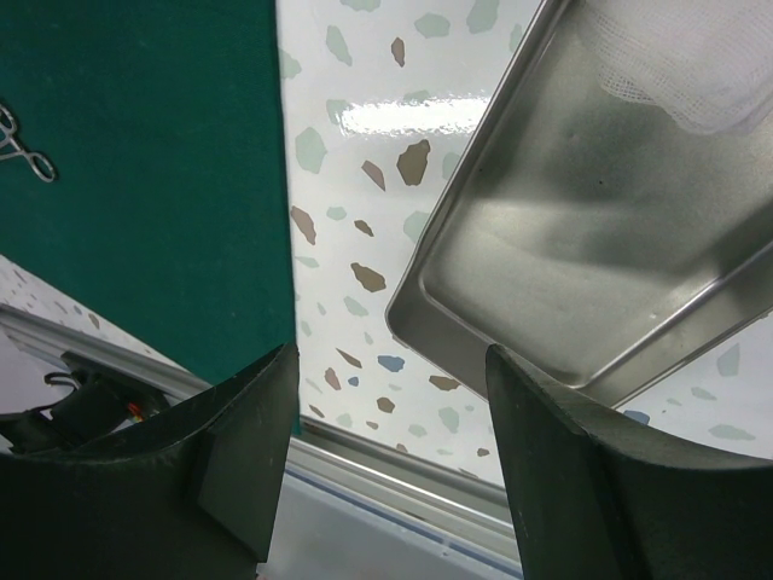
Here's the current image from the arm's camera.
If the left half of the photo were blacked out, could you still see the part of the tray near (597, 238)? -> yes
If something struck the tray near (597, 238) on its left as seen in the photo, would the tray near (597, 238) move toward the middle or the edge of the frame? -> the edge
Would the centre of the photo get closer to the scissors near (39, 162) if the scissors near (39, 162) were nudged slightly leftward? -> no
